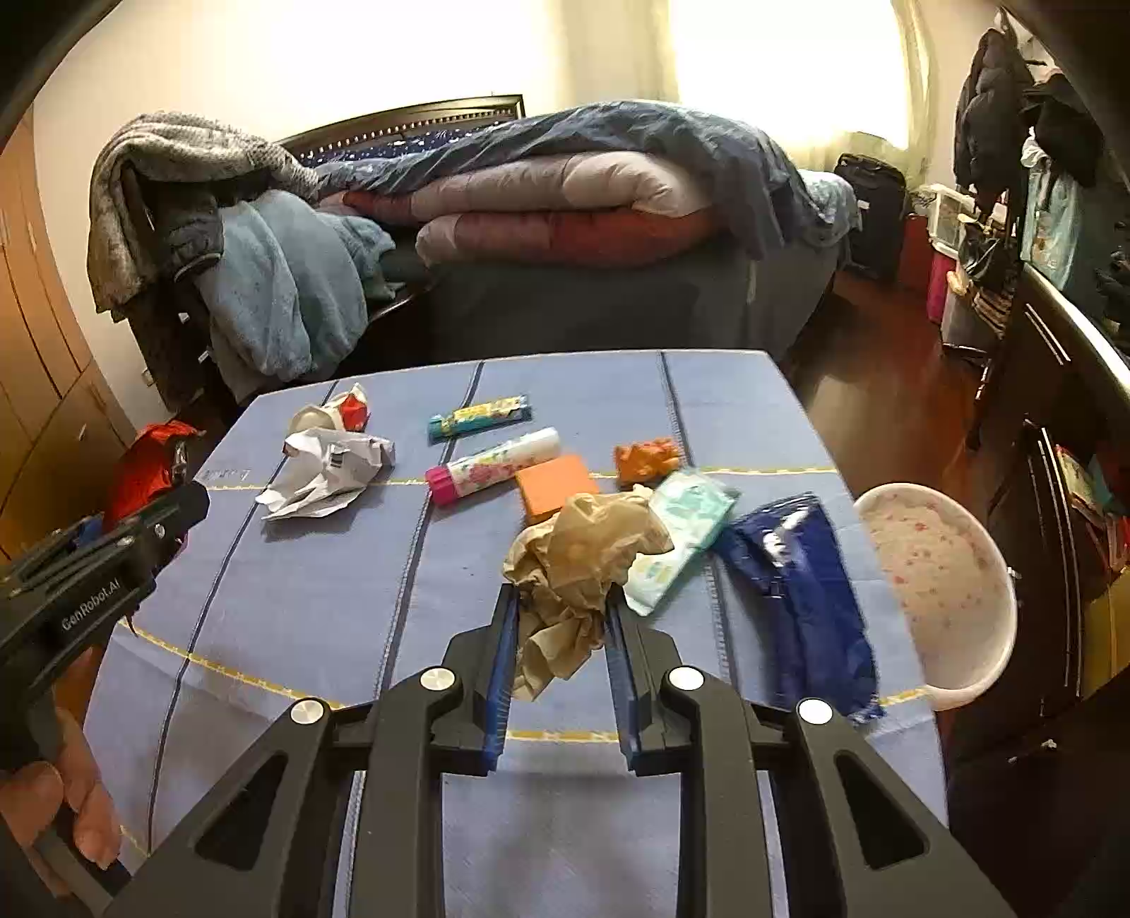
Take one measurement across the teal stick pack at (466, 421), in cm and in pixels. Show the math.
Real span ~ 7.9 cm
Endpoints: (428, 431), (530, 405)
Span in pixels = sqrt((530 - 428)**2 + (431 - 405)**2) = 105 px
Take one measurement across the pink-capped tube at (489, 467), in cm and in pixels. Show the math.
Real span ~ 8.7 cm
Endpoints: (429, 490), (559, 442)
Span in pixels = sqrt((559 - 429)**2 + (490 - 442)**2) = 139 px
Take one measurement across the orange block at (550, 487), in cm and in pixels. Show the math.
Real span ~ 3.8 cm
Endpoints: (522, 500), (587, 471)
Span in pixels = sqrt((587 - 522)**2 + (500 - 471)**2) = 71 px
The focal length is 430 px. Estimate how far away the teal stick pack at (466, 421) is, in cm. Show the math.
Distance = focal length * real span / span in pixels = 430 * 7.9 / 105 = 32.4 cm
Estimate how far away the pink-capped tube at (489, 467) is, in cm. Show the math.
Distance = focal length * real span / span in pixels = 430 * 8.7 / 139 = 26.9 cm
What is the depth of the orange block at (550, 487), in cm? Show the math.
Distance = focal length * real span / span in pixels = 430 * 3.8 / 71 = 23.0 cm
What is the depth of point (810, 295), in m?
1.064
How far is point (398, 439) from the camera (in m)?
0.327
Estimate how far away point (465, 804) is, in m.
0.145
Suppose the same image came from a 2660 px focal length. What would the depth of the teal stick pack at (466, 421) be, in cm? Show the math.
Distance = focal length * real span / span in pixels = 2660 * 7.9 / 105 = 200.1 cm
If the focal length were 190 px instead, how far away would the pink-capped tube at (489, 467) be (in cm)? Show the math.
Distance = focal length * real span / span in pixels = 190 * 8.7 / 139 = 11.9 cm
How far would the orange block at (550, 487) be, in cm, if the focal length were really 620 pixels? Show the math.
Distance = focal length * real span / span in pixels = 620 * 3.8 / 71 = 33.2 cm
